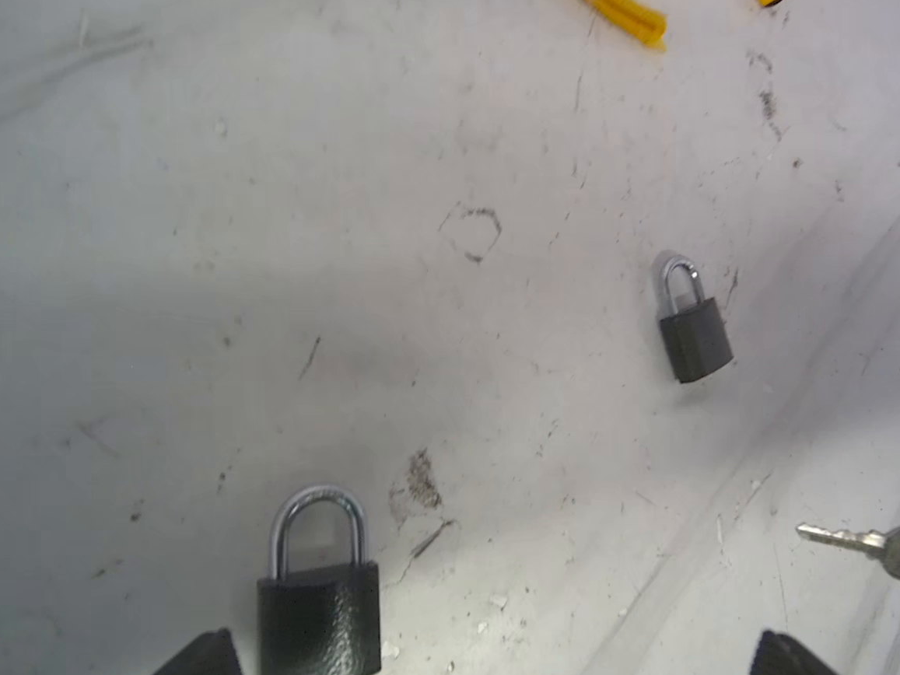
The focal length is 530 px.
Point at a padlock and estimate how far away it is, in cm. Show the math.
Position in the image: (320, 606)
Endpoints: (258, 595), (379, 591)
Apparent size = √((379 − 258)² + (595 − 591)²) = 121 px
Real size ≈ 3.2 cm
Depth = focal length × real size ÷ apparent size = 530 × 3.2 ÷ 121 = 14.0 cm
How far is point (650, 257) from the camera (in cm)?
23.6
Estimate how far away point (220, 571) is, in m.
0.141
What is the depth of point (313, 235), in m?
0.163
